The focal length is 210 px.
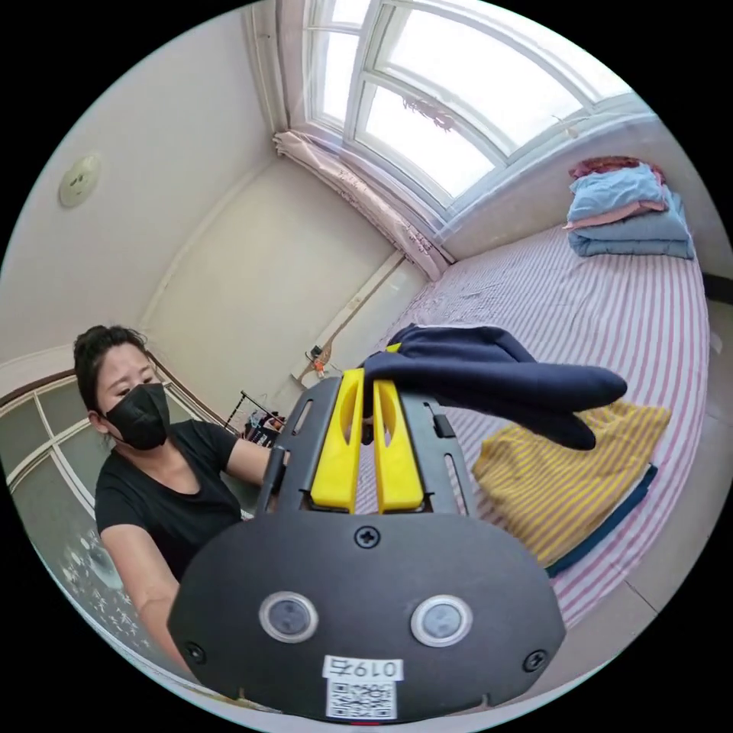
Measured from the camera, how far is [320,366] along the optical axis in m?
2.506

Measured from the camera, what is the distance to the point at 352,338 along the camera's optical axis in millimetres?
2584

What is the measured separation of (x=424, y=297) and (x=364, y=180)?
1.526 metres

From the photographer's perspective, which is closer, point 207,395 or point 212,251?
point 212,251

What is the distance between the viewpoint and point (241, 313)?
2359 mm

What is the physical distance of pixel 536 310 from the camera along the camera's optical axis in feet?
2.436

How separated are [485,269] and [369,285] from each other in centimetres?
144.2

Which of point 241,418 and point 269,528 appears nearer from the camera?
point 269,528

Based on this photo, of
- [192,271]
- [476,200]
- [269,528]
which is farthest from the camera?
[192,271]

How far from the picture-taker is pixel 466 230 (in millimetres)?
1646

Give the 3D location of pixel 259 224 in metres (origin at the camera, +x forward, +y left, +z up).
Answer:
(2.143, 1.385, 1.874)

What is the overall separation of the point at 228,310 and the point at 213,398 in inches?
48.21

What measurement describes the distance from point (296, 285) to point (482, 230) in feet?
6.918

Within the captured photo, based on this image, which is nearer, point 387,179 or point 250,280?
point 387,179

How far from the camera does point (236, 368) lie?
8.157 feet

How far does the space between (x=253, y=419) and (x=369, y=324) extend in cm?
177.0

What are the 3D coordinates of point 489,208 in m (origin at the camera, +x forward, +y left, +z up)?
(1.232, -0.945, 1.270)

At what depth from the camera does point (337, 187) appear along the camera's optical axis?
2.025 meters

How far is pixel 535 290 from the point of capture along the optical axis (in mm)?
808

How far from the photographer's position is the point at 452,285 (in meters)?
1.828

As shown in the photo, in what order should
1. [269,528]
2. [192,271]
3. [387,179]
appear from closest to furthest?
[269,528] < [387,179] < [192,271]

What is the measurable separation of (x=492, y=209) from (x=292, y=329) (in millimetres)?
2411

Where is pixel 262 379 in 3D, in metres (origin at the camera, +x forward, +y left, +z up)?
(2.572, 1.376, -0.111)
